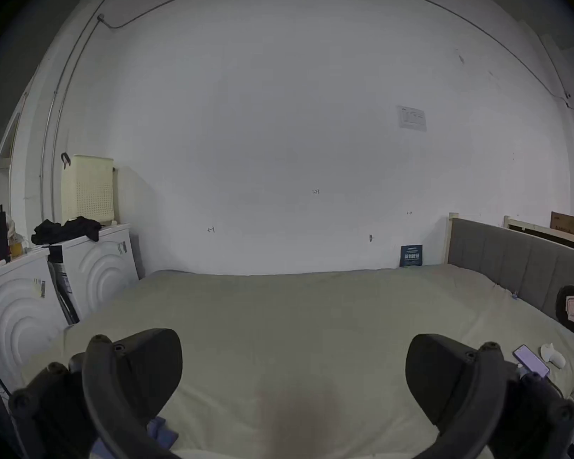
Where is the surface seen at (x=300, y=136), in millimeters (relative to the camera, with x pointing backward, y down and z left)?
(-1083, -538, -75)

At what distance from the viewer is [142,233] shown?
47.94 inches

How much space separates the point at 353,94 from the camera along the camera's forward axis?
40.15 inches

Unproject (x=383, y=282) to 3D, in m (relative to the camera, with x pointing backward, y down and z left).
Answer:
(-0.907, 0.267, -0.486)

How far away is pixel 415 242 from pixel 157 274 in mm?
1706

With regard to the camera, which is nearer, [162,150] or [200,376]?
[200,376]

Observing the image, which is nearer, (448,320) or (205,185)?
(448,320)

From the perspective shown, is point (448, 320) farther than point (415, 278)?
No

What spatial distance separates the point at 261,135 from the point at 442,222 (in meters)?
1.327

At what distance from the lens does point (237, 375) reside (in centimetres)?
41.0

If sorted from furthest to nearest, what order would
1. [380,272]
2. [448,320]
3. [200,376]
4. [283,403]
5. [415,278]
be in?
1. [380,272]
2. [415,278]
3. [448,320]
4. [200,376]
5. [283,403]

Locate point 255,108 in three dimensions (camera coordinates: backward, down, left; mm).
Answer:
(-1061, -728, 194)

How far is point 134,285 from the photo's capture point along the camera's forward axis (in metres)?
0.916

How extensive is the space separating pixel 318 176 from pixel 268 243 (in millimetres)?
485

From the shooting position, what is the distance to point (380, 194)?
111.6cm

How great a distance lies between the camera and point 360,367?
414mm

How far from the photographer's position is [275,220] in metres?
1.164

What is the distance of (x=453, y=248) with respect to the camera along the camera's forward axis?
39.39 inches

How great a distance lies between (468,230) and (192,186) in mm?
1709

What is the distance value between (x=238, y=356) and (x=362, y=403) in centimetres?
35.3

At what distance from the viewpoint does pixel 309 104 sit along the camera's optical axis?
3.431 feet

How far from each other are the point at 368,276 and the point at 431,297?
0.371 meters

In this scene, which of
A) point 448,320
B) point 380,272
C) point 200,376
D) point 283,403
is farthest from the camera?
point 380,272
